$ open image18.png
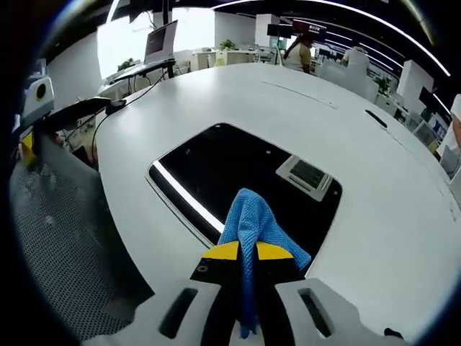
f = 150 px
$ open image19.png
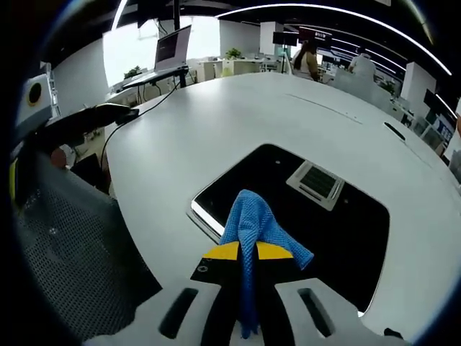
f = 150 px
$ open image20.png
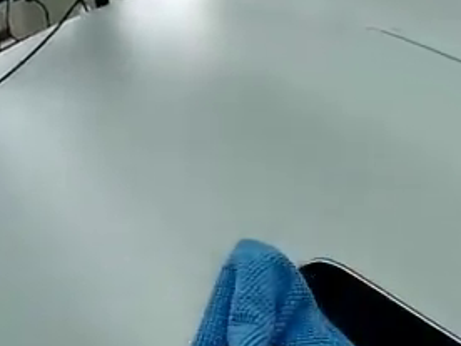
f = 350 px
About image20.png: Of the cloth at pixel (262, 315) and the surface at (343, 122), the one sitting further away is the surface at (343, 122).
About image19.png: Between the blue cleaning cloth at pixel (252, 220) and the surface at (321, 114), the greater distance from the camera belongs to the surface at (321, 114).
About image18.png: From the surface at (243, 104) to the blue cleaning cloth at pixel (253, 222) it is 301 mm.
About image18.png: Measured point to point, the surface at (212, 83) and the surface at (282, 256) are 562 mm apart.
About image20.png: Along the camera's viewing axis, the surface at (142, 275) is 163 mm out.
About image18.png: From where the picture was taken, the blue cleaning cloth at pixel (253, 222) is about 121 mm away.
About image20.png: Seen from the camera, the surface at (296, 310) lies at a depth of 122 mm.
